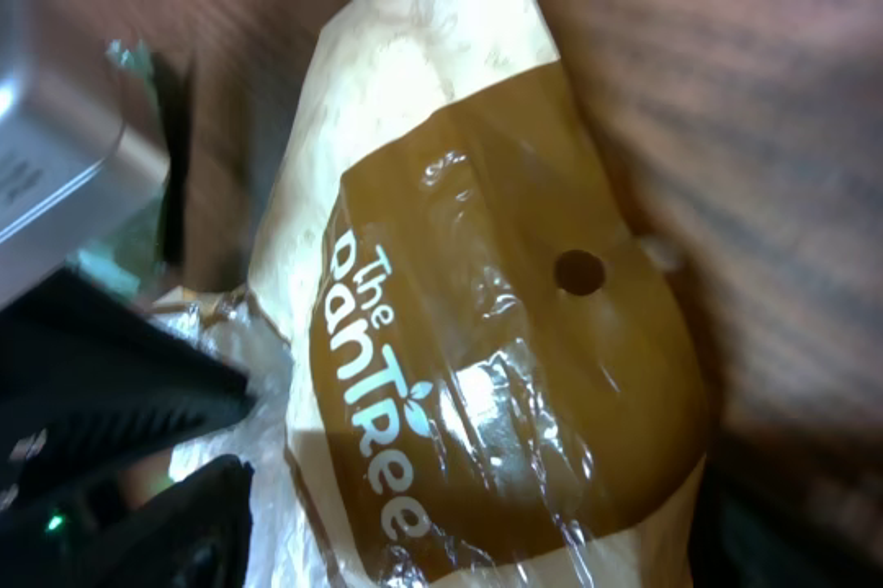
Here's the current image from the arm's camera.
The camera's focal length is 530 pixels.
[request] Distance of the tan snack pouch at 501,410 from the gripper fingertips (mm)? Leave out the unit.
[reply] 23
